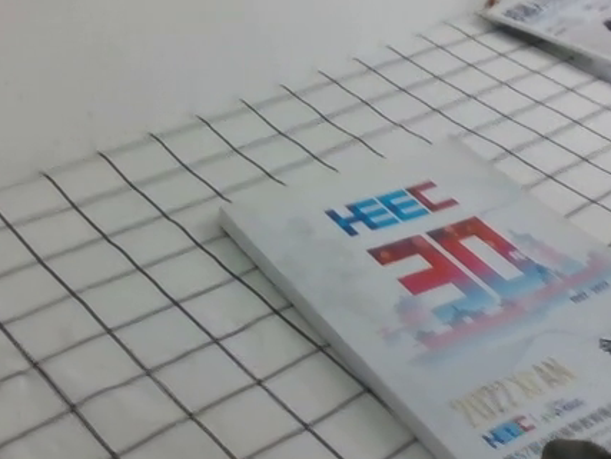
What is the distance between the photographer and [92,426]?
45.0 centimetres

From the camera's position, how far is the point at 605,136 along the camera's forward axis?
78.1cm

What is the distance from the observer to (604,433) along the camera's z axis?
472 millimetres

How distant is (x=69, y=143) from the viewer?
0.640 meters

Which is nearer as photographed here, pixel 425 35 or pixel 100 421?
pixel 100 421

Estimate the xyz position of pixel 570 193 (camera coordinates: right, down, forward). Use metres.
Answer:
(0.209, -0.028, 0.695)

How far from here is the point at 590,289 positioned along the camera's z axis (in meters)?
0.575

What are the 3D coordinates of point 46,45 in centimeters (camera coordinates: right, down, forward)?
(-17.4, -12.4, 58.0)

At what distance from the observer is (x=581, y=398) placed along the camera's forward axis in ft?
1.617

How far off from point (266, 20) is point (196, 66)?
7.6 centimetres

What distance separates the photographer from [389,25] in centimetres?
86.1

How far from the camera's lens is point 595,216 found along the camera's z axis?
0.672 m

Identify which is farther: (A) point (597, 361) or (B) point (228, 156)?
(B) point (228, 156)

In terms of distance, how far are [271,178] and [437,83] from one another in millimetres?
243

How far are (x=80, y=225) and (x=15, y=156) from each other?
0.073 meters

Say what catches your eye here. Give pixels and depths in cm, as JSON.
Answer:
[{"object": "book", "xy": [468, 303], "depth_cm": 54.8}]

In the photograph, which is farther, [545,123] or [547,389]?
[545,123]

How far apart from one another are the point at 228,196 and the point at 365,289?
0.148 m
